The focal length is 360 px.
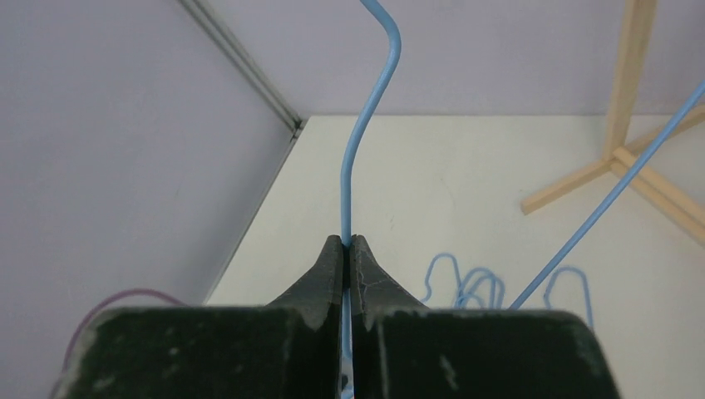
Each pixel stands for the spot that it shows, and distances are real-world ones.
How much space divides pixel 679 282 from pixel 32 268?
2.930 ft

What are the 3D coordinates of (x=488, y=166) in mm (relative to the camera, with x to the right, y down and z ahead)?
(233, -58, 606)

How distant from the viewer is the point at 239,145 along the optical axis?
840mm

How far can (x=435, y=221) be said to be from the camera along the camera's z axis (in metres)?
0.598

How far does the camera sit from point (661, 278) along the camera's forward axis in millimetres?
424

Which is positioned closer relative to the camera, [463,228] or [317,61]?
[463,228]

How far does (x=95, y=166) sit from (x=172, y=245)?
213 millimetres

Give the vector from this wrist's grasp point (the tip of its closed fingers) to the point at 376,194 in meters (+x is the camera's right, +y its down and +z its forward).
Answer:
(0.050, -0.028, 0.535)

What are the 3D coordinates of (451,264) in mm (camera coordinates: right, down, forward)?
(153, 98, 548)

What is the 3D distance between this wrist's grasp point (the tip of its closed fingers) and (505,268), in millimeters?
430

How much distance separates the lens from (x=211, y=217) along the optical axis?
2.652ft

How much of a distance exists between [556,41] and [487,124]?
183 millimetres

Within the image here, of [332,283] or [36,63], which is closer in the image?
[332,283]

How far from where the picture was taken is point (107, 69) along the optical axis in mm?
600

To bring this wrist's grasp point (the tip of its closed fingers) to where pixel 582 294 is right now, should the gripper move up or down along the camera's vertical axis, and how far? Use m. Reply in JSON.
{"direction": "down", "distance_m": 0.102}

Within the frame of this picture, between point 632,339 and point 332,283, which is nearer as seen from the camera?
point 332,283

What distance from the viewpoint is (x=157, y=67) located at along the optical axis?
0.665m

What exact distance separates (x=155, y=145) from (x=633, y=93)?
74.9 centimetres

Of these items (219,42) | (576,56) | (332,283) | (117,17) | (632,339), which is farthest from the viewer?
(219,42)

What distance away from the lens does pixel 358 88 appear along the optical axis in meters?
0.746

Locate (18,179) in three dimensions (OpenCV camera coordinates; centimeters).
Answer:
(-49.3, -3.2, 52.9)

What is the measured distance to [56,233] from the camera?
577 mm

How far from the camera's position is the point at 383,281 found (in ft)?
0.309

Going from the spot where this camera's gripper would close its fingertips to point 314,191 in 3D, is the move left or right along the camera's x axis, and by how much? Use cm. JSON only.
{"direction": "left", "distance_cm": 7.5}

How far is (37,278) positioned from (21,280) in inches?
0.77

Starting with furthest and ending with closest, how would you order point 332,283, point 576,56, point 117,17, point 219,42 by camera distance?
point 219,42 → point 117,17 → point 576,56 → point 332,283

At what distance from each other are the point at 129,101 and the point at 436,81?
54.9cm
